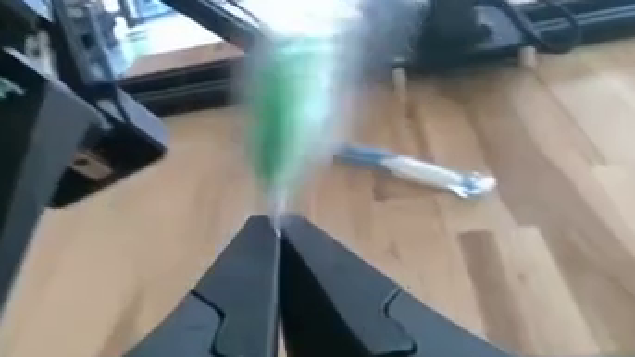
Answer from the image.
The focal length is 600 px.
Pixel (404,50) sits 540 millimetres from the camera.
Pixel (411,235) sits 373 millimetres from the camera.
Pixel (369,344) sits 64 millimetres from the camera.
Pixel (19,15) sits 148 millimetres from the camera.
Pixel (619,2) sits 555 millimetres from the camera.
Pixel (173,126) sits 545 millimetres from the camera.
